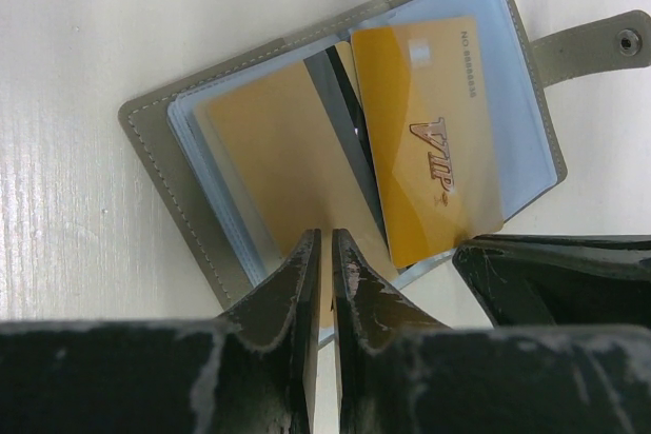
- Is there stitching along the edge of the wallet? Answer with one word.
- Yes
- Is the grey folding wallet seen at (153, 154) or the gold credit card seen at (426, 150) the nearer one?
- The grey folding wallet
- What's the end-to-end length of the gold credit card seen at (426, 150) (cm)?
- 8.4 centimetres
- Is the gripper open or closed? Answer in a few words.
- Closed, or very nearly closed.
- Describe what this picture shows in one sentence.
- Black gripper fingers are held over an open grey card wallet with clear plastic sleeves and gold-coloured cards, lying on a pale surface.
